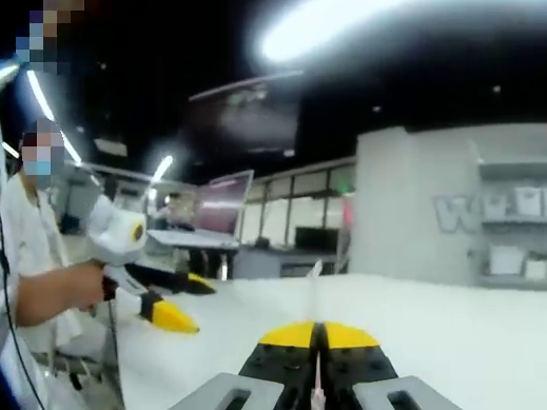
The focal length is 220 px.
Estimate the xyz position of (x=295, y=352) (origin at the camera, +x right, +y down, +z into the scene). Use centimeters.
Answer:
(0.6, 5.7, 7.2)

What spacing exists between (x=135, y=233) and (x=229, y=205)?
534mm

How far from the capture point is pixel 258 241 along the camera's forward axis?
110.32 inches

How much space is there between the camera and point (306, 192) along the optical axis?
14.760ft

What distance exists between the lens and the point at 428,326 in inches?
13.64

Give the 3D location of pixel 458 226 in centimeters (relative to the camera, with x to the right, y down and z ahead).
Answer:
(219.9, 22.5, 199.2)

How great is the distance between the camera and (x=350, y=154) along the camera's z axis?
3.753 metres

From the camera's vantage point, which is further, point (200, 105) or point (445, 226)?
point (445, 226)

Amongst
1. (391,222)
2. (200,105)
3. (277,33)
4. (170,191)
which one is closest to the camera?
(200,105)

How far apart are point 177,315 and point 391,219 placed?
9.835 ft

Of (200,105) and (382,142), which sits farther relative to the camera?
(382,142)

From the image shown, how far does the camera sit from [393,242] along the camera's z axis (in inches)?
102.31

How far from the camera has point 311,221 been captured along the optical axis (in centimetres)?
426.8

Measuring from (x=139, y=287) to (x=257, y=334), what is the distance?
0.709 ft

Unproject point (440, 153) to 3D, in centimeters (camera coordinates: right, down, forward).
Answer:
(215.7, -73.8, 230.2)

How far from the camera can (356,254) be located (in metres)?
2.931

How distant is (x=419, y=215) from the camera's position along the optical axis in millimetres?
2406

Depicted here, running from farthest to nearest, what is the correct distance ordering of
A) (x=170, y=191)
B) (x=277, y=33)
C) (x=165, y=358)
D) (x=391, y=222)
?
(x=170, y=191)
(x=391, y=222)
(x=277, y=33)
(x=165, y=358)

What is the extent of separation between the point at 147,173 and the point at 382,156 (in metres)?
4.898

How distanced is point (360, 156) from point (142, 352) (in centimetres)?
342.1

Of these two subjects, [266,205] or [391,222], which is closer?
[391,222]

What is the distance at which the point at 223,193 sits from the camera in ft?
2.784

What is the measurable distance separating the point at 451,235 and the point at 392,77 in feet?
6.692
